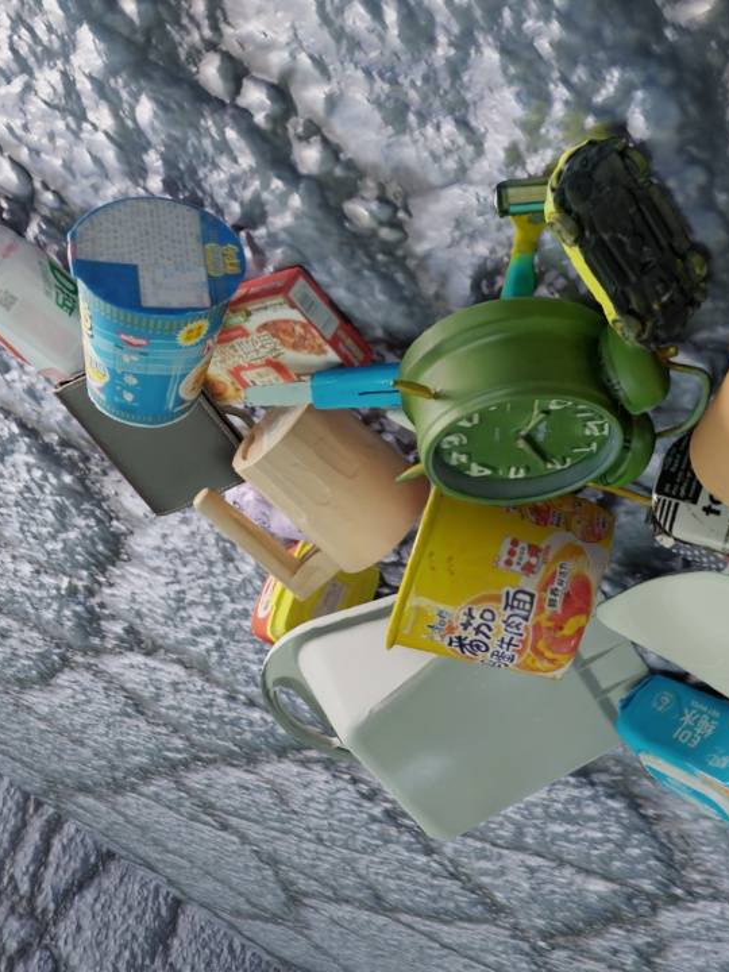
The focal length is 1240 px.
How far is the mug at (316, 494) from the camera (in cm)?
81.3
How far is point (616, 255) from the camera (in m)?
0.533
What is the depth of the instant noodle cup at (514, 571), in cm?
75.5
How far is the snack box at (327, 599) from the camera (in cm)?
98.3
